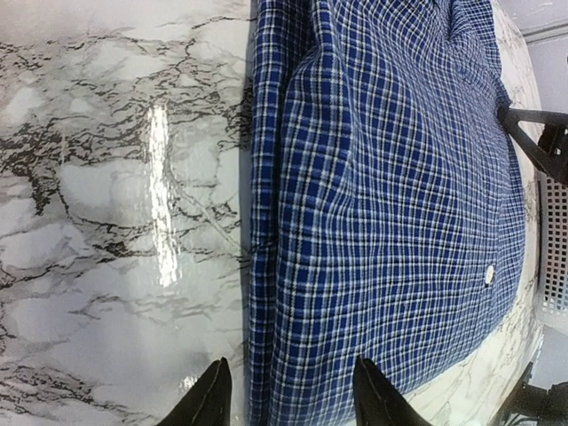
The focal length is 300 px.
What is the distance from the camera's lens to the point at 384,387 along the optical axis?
0.071 m

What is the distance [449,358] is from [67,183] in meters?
0.218

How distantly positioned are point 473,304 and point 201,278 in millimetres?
169

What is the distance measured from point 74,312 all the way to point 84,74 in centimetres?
8.4

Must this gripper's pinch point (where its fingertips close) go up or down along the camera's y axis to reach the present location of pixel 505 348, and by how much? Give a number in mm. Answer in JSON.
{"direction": "down", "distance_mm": 123}

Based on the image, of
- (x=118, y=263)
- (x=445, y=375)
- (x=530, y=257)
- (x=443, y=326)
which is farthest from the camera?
(x=530, y=257)

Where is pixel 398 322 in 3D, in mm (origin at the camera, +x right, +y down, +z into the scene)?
(53, 50, 132)

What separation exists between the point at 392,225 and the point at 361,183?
0.028 meters

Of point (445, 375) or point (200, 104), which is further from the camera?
point (445, 375)

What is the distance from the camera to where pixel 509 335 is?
31.4 centimetres

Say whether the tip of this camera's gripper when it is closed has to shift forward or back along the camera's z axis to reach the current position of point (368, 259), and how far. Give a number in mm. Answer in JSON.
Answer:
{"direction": "forward", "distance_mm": 27}

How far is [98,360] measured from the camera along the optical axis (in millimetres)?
85

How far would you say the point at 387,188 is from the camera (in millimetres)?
130

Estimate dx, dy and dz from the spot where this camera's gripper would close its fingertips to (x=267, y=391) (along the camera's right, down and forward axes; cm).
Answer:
(-1.0, 2.0, 1.9)

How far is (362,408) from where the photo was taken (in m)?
0.079

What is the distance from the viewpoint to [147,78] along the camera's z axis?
9.4 cm

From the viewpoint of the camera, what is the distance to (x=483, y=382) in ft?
0.893

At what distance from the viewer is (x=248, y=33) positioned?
11.4 centimetres

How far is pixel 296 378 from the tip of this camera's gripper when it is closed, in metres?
0.009

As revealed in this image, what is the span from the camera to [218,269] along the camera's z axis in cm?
11.0

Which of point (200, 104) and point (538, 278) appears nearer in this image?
point (200, 104)

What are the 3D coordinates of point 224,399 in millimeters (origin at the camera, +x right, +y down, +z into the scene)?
(-21, 58, 82)

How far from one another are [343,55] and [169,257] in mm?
107

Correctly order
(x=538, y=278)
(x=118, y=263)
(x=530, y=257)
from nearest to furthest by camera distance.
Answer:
(x=118, y=263), (x=530, y=257), (x=538, y=278)

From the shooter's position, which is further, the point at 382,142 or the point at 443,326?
the point at 443,326

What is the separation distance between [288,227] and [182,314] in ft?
0.169

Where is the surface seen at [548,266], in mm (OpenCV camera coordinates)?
(432, 79, 365)
